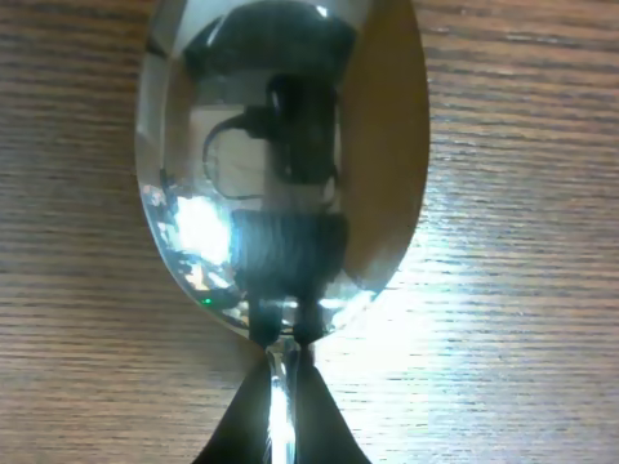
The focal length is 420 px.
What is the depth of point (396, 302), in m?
0.086
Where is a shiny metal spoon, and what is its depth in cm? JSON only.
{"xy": [285, 117], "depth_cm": 6.3}
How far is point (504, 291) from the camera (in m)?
0.087
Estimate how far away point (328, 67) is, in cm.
6.1
